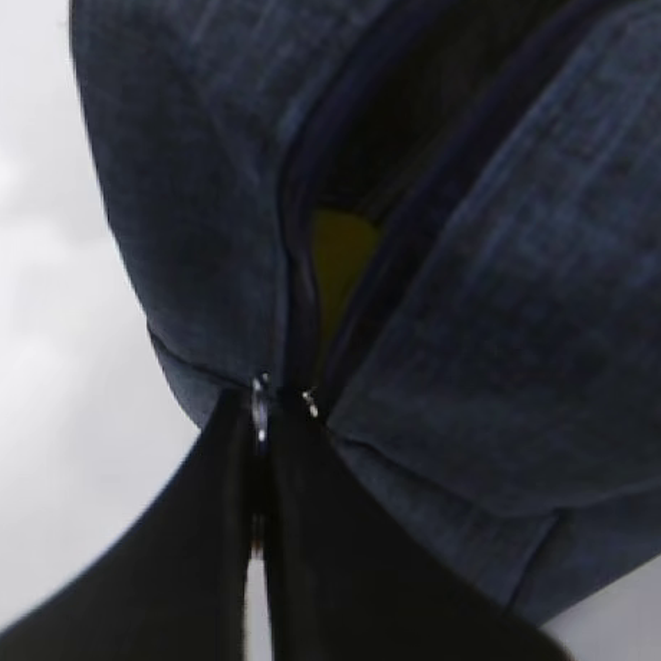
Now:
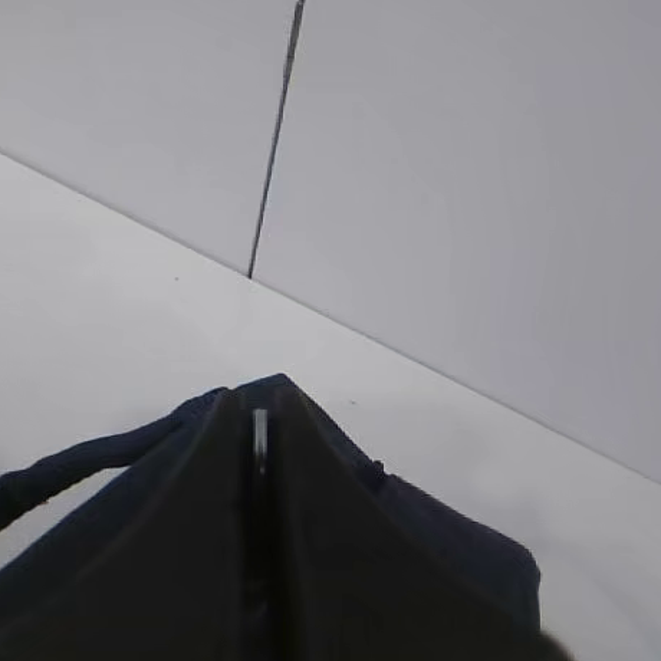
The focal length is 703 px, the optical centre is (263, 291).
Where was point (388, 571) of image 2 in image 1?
on the gripper
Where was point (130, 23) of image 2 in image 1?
out of view
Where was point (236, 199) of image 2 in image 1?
out of view
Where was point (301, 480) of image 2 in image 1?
on the gripper
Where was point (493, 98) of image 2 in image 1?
out of view
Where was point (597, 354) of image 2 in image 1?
out of view
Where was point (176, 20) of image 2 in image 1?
out of view
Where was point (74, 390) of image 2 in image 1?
out of view
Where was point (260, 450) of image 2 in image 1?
on the gripper
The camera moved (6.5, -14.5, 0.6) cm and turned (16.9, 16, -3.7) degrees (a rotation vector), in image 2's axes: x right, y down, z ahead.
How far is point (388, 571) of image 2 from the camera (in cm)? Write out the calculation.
Match in image 1: it moves with the camera, so can't triangulate
Estimated depth: about 6.9 cm
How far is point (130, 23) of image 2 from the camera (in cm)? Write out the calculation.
Match in image 1: out of view, so can't triangulate
Estimated depth: about 48.5 cm
